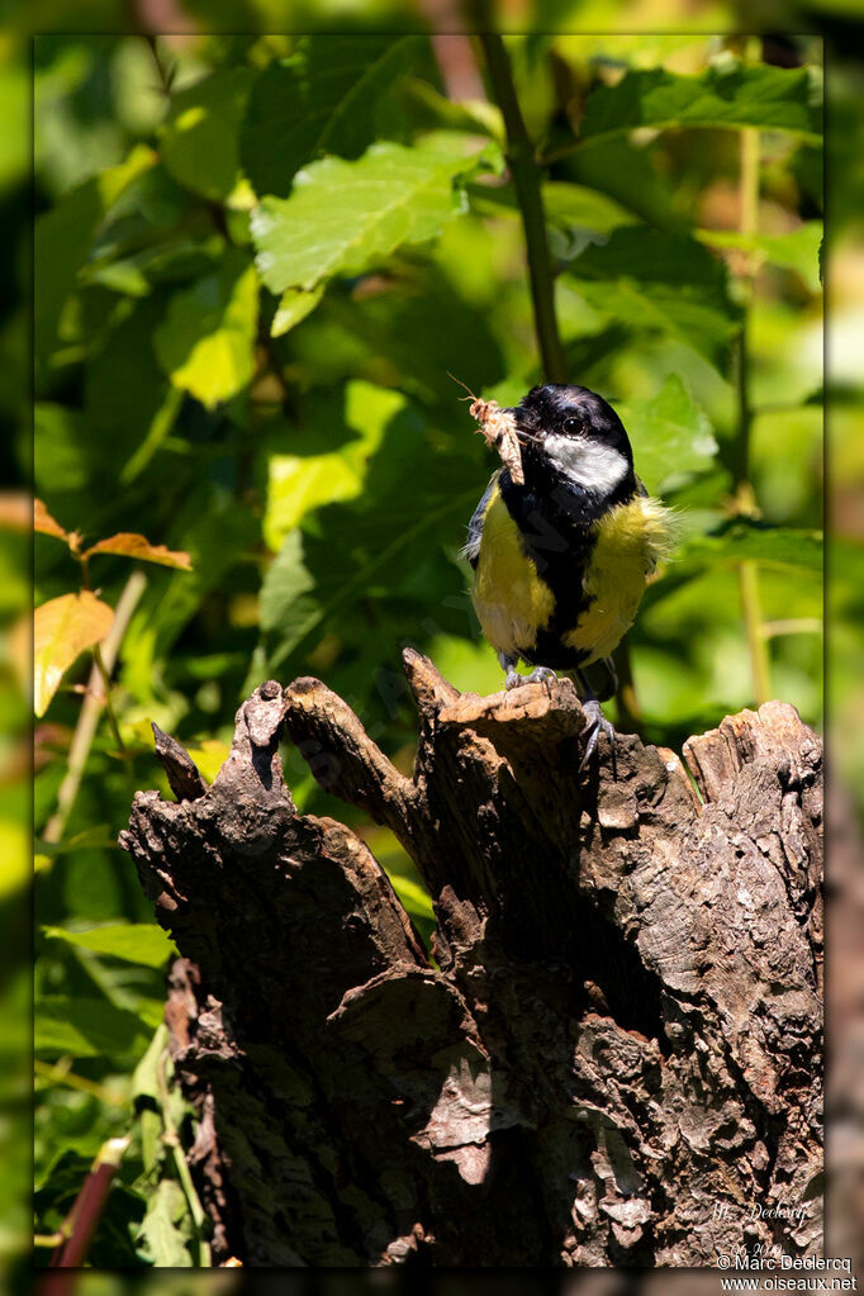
the thin twig at pixel x=744, y=411 distance from lens: 634mm
